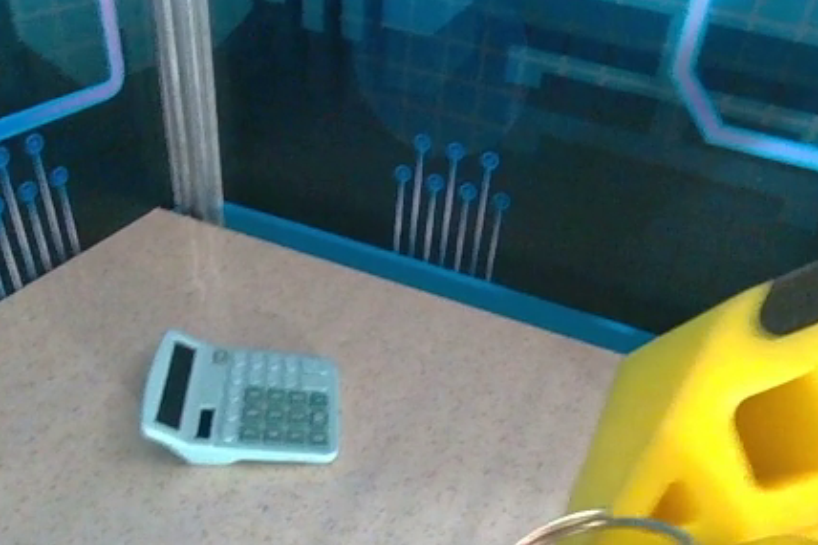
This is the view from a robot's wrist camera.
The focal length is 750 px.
Relative to the pale calculator at pixel (243, 400), is steering to the right a move away from or toward it?
away from
Which side should I shove the pale calculator at pixel (243, 400) from, right or left, so it slides out of the frame across the more distant side edge?
left
